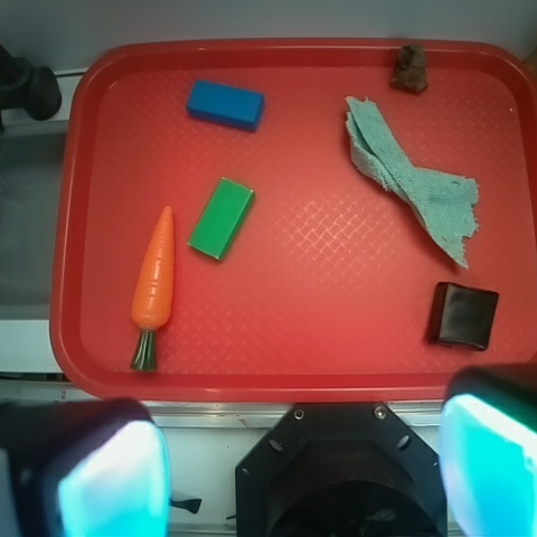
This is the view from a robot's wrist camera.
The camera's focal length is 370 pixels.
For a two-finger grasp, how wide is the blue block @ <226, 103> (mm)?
approximately 36 millimeters
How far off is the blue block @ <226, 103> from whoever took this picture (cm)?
approximately 31.8 centimeters
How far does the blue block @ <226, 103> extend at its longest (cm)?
approximately 6.6 centimeters
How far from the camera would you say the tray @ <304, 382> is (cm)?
approximately 29.6 centimeters
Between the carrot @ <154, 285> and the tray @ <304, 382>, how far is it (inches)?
approximately 5.6 inches
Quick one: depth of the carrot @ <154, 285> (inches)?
approximately 11.4 inches
